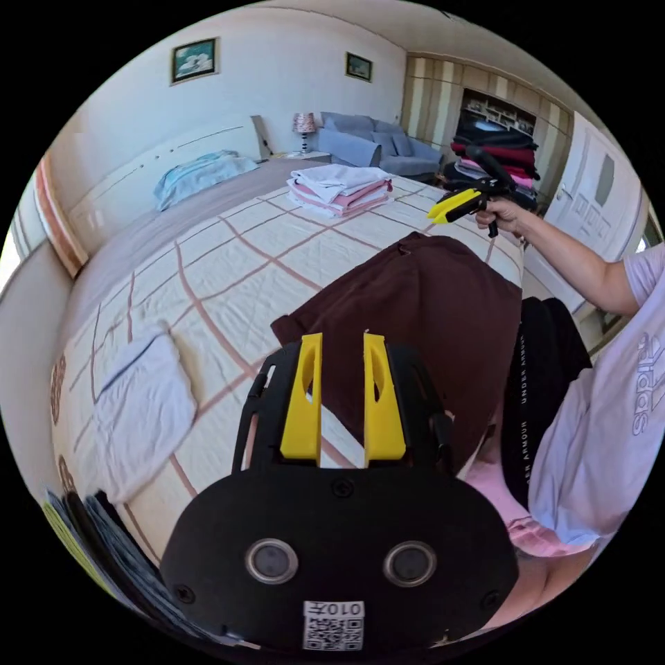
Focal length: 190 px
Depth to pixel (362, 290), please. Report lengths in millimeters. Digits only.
359
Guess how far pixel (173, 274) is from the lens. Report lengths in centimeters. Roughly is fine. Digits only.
43
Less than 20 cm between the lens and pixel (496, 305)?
Nope
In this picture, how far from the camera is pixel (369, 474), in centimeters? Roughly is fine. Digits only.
5
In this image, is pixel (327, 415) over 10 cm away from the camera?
Yep
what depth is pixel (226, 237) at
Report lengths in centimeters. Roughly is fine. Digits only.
51
